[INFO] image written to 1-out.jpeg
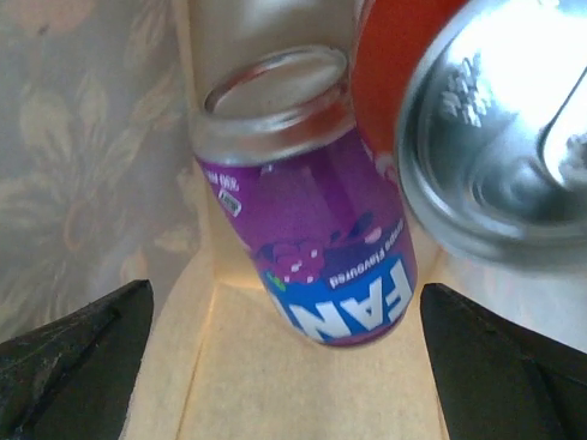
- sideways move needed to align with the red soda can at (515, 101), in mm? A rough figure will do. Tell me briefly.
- Roughly 30 mm to the right.
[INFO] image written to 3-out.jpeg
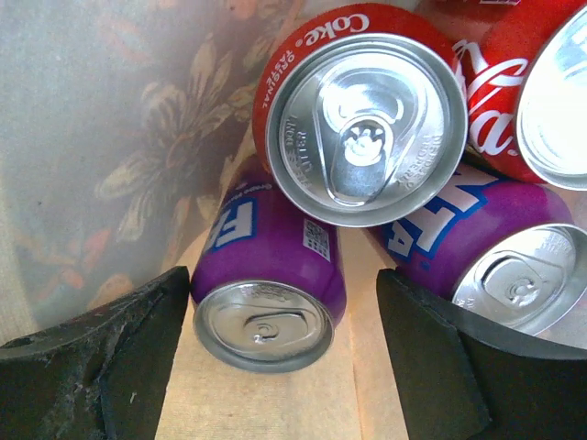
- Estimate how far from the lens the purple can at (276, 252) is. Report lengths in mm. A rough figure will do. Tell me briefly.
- The camera is 122 mm from the purple can at (276, 252).
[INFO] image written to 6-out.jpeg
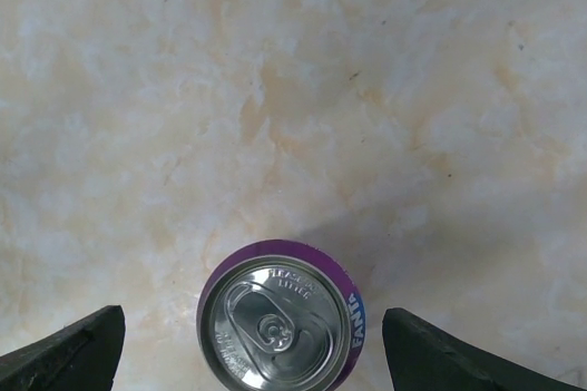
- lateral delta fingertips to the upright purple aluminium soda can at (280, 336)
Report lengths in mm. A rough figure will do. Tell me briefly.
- Close to 9 mm to the right.
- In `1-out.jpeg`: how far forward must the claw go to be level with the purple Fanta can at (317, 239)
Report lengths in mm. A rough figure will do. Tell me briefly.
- Close to 12 mm.
